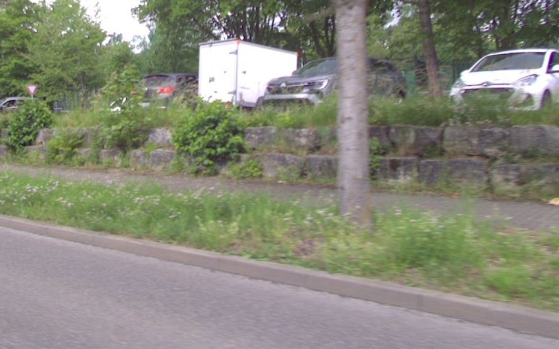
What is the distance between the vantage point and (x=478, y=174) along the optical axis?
9.70 metres

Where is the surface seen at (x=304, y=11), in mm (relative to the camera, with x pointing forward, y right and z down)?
(30822, 1243, -8135)

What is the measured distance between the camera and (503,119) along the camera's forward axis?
10.3 m

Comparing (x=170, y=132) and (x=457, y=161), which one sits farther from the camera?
(x=170, y=132)

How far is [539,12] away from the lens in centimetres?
2691

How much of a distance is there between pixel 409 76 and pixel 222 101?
5.26 m

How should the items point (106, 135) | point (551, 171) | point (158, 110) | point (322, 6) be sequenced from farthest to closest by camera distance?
point (322, 6) > point (158, 110) > point (106, 135) > point (551, 171)

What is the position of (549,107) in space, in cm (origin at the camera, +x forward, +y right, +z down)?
(1011, 408, -103)

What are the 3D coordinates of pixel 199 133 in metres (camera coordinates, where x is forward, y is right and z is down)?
(12.45, -1.68, -0.82)

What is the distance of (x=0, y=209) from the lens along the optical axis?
30.1 ft

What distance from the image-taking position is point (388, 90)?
39.0 ft

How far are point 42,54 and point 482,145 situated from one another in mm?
37355

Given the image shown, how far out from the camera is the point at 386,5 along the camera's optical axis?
2722cm

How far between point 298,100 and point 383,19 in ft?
63.6

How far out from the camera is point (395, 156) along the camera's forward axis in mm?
10587

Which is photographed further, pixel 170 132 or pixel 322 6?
pixel 322 6

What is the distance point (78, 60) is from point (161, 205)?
37919 mm

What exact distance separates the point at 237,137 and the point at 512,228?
6892 mm

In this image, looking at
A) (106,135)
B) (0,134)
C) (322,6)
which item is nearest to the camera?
(106,135)

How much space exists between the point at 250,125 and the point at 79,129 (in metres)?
6.34

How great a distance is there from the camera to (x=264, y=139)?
39.8ft

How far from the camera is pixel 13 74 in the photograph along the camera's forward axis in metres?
43.2

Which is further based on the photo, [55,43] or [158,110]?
[55,43]
